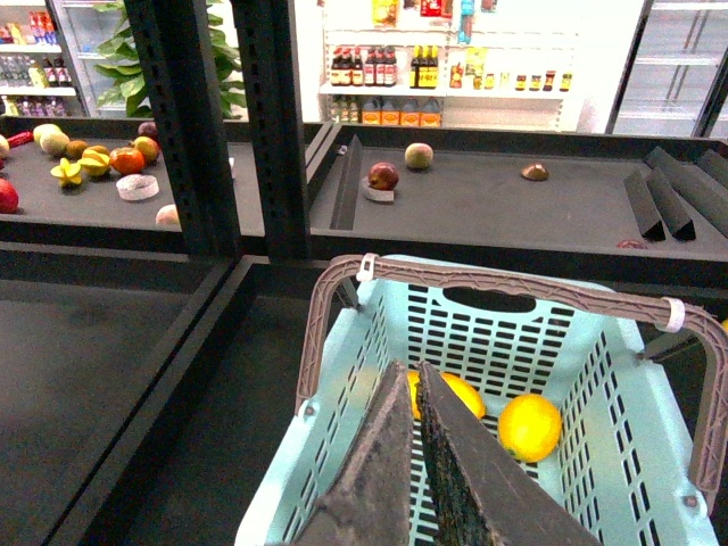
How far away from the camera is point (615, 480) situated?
1.230 ft

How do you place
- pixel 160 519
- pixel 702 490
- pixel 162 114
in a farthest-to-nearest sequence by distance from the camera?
pixel 162 114
pixel 160 519
pixel 702 490

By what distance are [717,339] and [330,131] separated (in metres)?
1.312

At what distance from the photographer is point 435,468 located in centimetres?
8.7

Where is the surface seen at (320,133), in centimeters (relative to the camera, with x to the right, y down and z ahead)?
(-13.4, -44.8, 140.1)

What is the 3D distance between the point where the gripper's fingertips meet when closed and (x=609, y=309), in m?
0.246

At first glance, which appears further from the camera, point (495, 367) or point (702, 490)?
point (495, 367)

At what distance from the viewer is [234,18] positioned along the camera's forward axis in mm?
609

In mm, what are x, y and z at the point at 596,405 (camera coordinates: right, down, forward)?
(232, 126, 449)

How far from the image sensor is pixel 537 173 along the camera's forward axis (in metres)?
1.250

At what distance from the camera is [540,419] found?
1.669ft

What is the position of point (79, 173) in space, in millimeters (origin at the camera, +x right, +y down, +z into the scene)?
(-788, -292, 1247)

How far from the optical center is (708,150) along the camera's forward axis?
131.6 cm

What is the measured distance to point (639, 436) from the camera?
1.174ft

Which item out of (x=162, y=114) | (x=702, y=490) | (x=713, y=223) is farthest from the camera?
(x=713, y=223)

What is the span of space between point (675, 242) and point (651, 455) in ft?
2.658

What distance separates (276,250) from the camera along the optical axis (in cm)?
80.3

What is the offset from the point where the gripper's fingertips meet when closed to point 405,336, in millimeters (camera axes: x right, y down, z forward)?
(45, 52, 481)

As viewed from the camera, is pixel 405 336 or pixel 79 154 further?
pixel 79 154

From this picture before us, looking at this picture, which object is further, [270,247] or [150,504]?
[270,247]

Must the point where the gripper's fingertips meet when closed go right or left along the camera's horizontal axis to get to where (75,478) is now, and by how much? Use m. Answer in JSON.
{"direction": "left", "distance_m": 0.303}

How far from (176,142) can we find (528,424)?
2.062 ft

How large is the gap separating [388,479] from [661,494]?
1.114 feet

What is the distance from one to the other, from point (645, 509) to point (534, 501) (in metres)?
0.351

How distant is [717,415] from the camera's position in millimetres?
282

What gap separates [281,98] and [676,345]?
0.589 metres

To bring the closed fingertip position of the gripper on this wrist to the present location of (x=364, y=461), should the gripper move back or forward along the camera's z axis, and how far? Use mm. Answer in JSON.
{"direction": "back", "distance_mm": 34}
